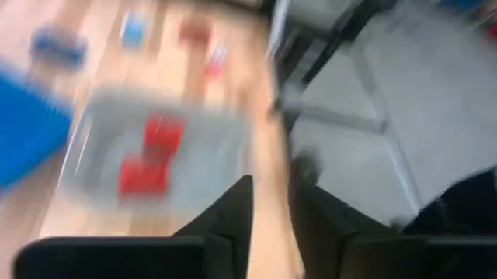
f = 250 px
A hand reaching in from which edge of the photo is more likely to knock the red plug block at column 142, row 174, left or right?
Left.

Pushing the blue tray at column 35, row 118 from its right side in the image, would it travel toward the edge or the middle of the photo?
The edge.

Sweeping sideways from the photo's centre, which direction gets you to the edge without ever passing the blue tray at column 35, row 118, left or right?
Right.

